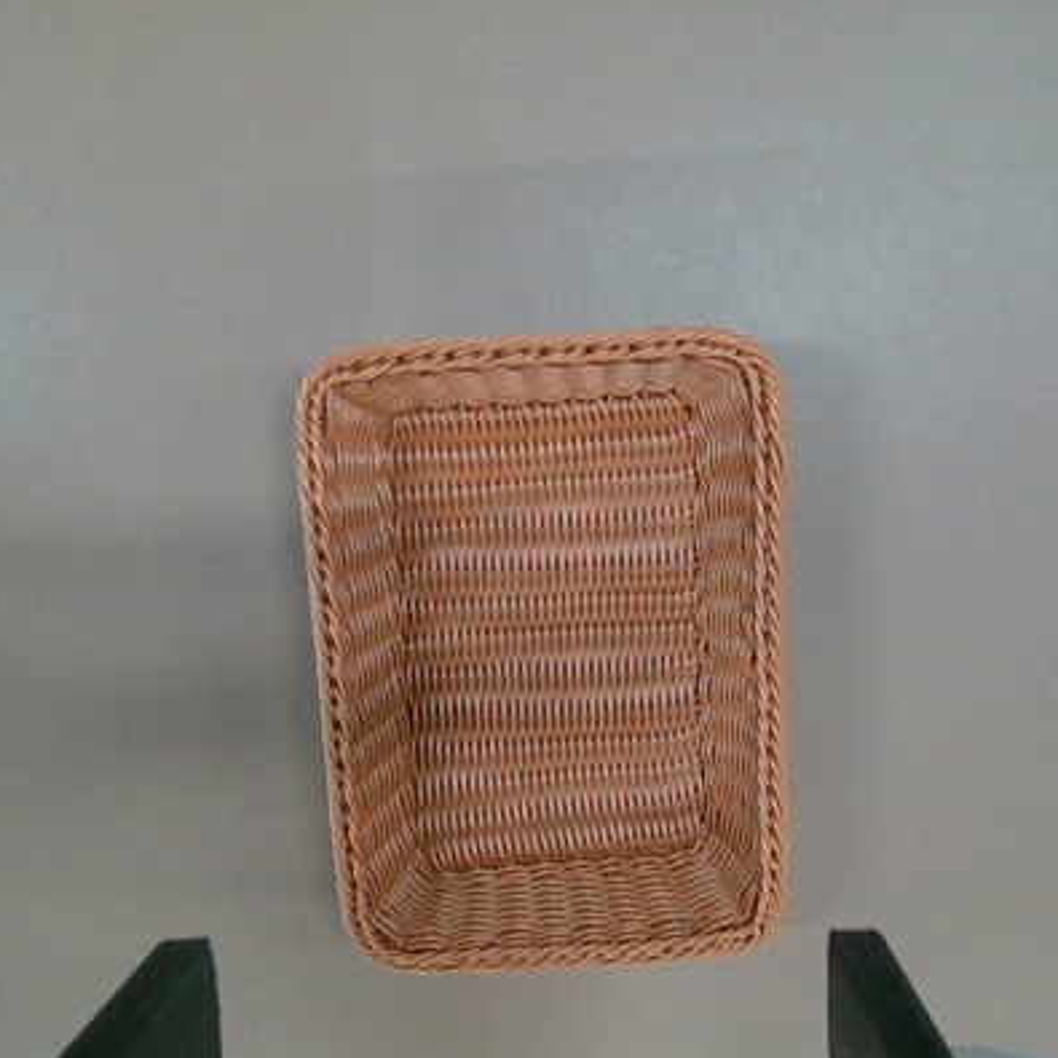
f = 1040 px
The estimated width of the basket is 24.0 cm.
The span of the basket along its longest direction is 33.9 cm.
In camera coordinates, the basket has a depth of 58.5 cm.
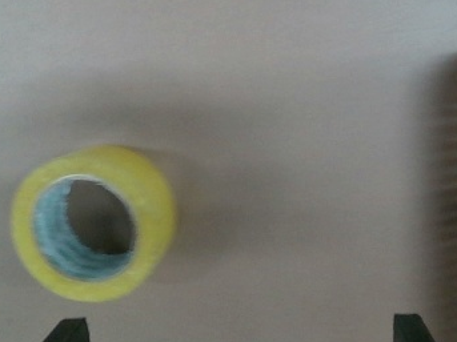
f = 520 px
The estimated width of the tape is 11.3 cm.
In camera coordinates, the tape has a depth of 36.2 cm.
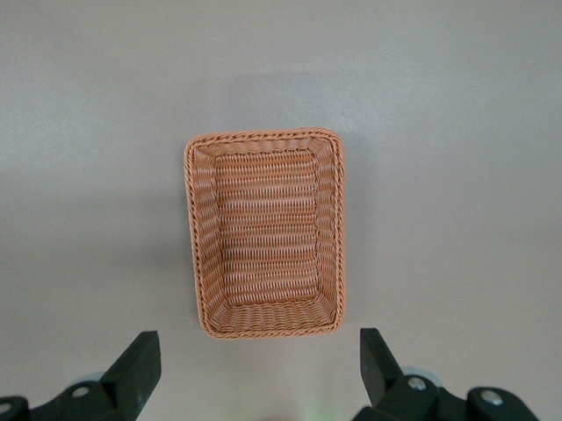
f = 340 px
In camera coordinates, the basket has a depth of 58.4 cm.
